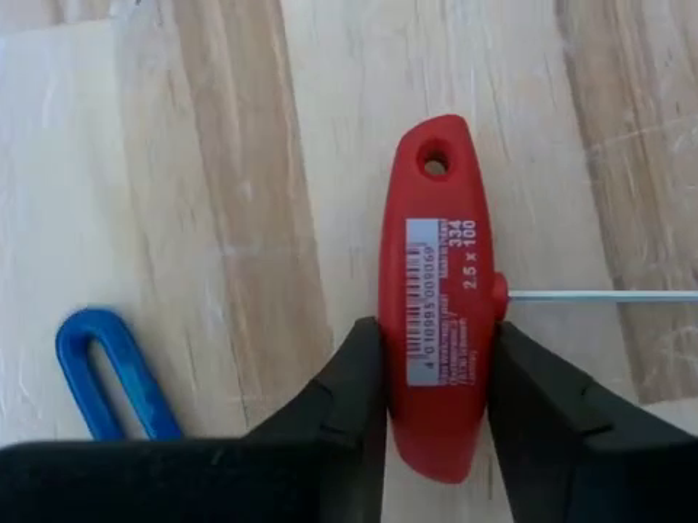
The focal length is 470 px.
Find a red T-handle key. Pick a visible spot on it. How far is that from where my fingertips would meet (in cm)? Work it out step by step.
Where the fingertips would meet: at (440, 343), depth ≈ 10.9 cm
Red T-handle key: at (432, 291), depth ≈ 8.6 cm
Forward = object depth - fingertip depth = 8.6 - 10.9 = -2.3 cm
Right of the fingertips ≈ -0.4 cm
Down from the fingertips ≈ -1.3 cm
Distance = sqrt(forward^2 + right^2 + down^2) = sqrt((-2.3)^2 + (-0.4)^2 + (-1.3)^2) = 2.7 cm
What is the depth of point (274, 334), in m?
0.10
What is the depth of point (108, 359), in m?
0.10
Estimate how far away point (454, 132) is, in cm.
8.8
